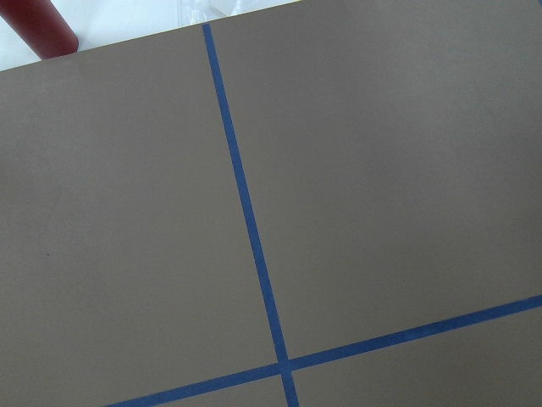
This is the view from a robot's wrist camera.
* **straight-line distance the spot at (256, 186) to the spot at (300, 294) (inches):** 4.7
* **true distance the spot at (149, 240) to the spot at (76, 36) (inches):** 13.9
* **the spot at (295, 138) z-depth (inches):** 16.8
